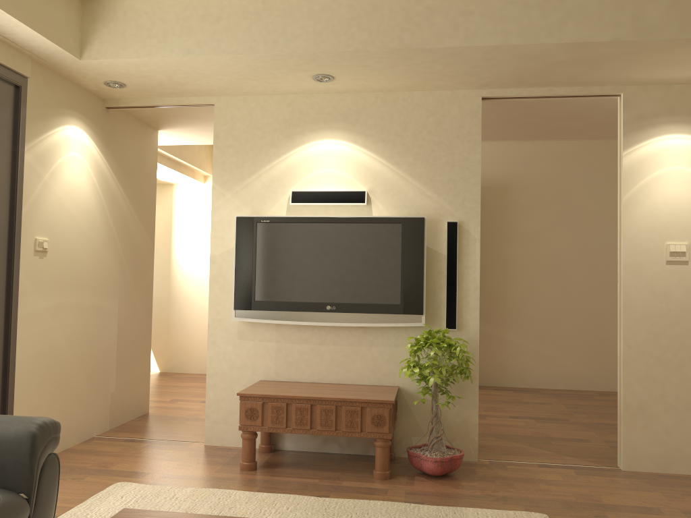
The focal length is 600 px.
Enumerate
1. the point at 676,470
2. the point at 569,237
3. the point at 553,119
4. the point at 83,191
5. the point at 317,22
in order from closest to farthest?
the point at 317,22, the point at 676,470, the point at 83,191, the point at 553,119, the point at 569,237

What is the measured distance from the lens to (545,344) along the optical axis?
7.20m

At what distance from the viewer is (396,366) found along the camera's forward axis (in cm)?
423

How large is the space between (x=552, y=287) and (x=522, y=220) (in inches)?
34.7

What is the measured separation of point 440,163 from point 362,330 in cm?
132

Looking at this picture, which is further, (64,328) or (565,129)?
(565,129)

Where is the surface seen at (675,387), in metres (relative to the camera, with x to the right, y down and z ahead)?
(2.19, 0.85, 3.96)

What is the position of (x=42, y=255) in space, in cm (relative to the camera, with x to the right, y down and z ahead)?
(-200, -2, 395)

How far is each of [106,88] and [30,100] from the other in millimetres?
679

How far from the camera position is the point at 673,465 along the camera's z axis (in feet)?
12.9

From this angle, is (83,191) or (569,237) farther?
(569,237)

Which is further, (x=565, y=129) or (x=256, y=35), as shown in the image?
(x=565, y=129)

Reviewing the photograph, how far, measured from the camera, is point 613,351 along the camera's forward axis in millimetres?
7091

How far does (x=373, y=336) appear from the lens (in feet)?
14.0

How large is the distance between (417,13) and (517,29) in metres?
0.59

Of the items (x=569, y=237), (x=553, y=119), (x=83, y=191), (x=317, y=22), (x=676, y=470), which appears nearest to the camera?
(x=317, y=22)

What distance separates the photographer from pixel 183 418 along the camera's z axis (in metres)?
5.25

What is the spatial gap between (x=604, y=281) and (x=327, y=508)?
518cm

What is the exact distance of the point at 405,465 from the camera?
4.00m

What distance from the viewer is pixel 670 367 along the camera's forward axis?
156 inches

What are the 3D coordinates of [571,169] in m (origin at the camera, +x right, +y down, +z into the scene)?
(2.74, -1.08, 7.25)

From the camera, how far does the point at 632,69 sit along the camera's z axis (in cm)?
378

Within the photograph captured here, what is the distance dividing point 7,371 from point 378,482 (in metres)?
2.35
